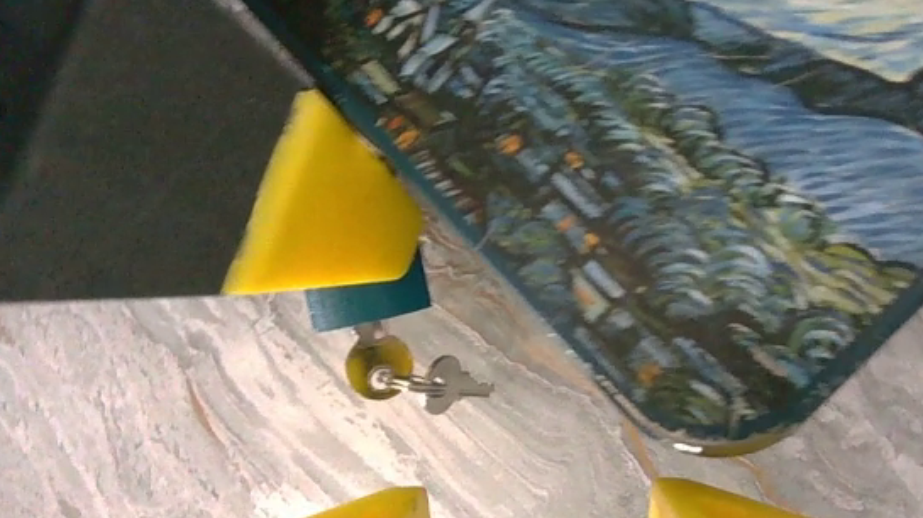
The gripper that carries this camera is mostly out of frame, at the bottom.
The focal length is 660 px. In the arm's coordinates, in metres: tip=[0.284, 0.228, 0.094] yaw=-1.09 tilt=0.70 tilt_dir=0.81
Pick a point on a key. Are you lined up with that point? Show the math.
Key: pixel (446, 374)
Spot straight below the gripper: (621, 467)
Offset right in the image ≈ -0.045 m
Offset up in the image ≈ 0.024 m
Image right, in the arm's axes = (cos(yaw), sin(yaw)) = (cos(-1.09), sin(-1.09)) = (0.462, -0.887)
Image up, in the arm's axes = (-sin(yaw), cos(yaw)) = (0.887, 0.462)
Move = offset right × image right + offset up × image up = -0.045 × (0.462, -0.887) + 0.024 × (0.887, 0.462) = (0.000, 0.051) m
Goal = tip + move = (0.284, 0.228) + (0.000, 0.051) = (0.284, 0.279) m
Distance to move = √(0.000² + 0.051²) = 0.051 m
Lined up (within 0.02 m)? 0.051 ≥ 0.02, so no
